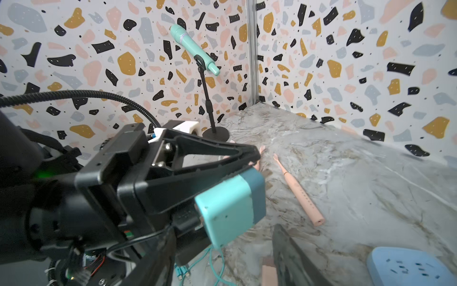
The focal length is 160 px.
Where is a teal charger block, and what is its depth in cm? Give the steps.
Pixel: (232, 206)
Edge pixels: (203, 224), (265, 192)
Apparent span = √((265 − 203)² + (224 − 192)²) = 70 px
Actual span ≈ 4.2 cm
Depth = focal length × actual span ÷ apparent span = 160 × 4.2 ÷ 70 = 9.6 cm
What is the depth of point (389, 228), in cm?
31.4
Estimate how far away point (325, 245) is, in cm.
30.8
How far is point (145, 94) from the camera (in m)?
0.60
